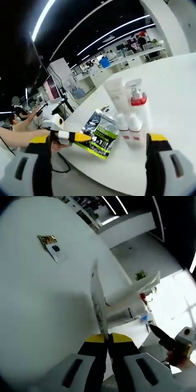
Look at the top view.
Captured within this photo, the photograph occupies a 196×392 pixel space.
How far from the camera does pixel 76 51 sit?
474.0 cm

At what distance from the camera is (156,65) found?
65.6 centimetres

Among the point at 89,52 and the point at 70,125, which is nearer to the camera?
the point at 70,125

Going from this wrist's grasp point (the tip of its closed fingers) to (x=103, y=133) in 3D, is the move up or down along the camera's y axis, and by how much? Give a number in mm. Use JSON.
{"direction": "down", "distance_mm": 56}

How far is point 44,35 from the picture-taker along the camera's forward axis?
6.019 feet

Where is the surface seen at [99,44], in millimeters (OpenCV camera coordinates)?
(119, -3508, 4867)

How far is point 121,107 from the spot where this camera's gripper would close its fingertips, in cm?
10.7

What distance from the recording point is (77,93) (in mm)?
3680

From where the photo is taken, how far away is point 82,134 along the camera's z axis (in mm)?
229

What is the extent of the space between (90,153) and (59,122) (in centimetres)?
15.6

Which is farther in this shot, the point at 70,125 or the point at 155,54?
the point at 155,54

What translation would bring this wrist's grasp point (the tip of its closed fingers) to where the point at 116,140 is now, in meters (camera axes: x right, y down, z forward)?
(0.051, 0.088, 0.130)

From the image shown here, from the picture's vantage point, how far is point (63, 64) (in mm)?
4459

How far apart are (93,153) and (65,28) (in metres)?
3.382

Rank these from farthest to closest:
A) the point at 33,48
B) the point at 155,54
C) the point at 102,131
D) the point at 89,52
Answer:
the point at 89,52
the point at 155,54
the point at 33,48
the point at 102,131

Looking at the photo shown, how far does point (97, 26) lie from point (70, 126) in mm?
4212

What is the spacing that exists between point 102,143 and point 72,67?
5529 millimetres

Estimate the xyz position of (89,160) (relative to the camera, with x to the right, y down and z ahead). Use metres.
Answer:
(-0.028, 0.208, 0.227)

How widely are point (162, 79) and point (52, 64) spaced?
5068mm

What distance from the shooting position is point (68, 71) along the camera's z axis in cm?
453.9

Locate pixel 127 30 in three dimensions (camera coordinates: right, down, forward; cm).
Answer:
(182.9, -420.7, 382.4)

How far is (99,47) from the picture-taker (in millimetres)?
4965

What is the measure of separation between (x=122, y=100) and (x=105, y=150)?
15.0 cm

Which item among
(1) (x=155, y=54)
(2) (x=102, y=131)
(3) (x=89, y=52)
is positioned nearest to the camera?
(2) (x=102, y=131)

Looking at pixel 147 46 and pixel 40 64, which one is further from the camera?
pixel 147 46

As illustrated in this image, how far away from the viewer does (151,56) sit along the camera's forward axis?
2.302 meters

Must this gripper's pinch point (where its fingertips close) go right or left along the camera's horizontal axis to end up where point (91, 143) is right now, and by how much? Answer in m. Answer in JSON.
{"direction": "left", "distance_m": 0.030}
